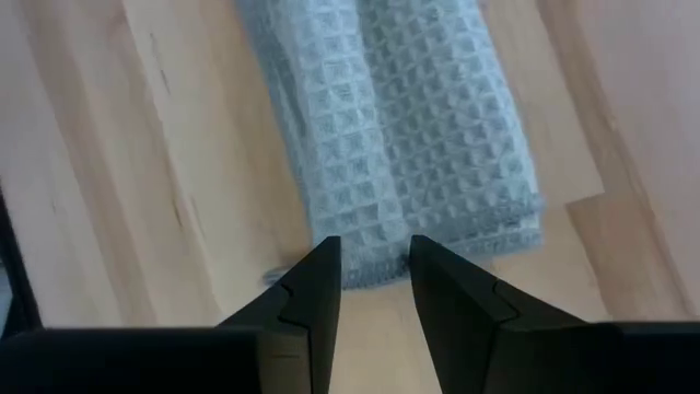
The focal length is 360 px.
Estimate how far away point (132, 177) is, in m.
0.194
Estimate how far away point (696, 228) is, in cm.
11.7
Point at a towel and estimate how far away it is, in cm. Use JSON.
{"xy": [395, 105], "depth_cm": 13.4}
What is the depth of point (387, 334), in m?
0.154
